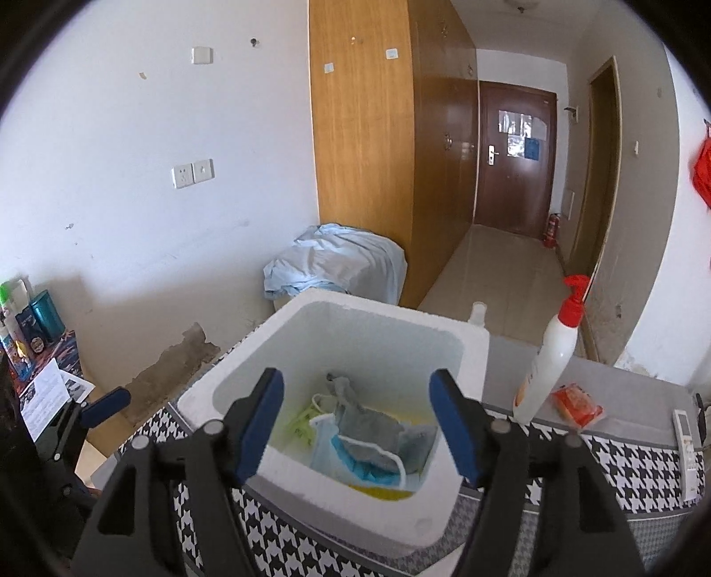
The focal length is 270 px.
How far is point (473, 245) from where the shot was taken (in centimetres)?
271.1

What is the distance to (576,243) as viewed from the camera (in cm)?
188.7

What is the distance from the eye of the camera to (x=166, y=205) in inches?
30.89

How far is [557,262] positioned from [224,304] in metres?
3.115

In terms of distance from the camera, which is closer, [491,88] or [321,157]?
[321,157]

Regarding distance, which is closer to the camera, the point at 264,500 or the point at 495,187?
the point at 264,500

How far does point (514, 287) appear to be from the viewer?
6.470ft

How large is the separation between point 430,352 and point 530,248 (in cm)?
323.3

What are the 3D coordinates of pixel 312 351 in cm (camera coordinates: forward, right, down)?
(26.0, -4.2, 4.8)

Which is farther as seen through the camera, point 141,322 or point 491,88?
point 491,88

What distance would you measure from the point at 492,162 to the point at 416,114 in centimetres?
250.5

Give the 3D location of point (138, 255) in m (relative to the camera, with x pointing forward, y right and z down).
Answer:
(0.742, -0.783, -0.167)

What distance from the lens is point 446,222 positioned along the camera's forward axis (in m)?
1.963

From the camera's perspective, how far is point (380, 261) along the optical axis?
1.270 m

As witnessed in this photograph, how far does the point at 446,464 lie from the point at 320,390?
0.622 ft

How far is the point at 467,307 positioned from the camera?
1775 mm

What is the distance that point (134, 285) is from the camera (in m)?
0.754

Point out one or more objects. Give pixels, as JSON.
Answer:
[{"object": "table", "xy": [622, 471]}]
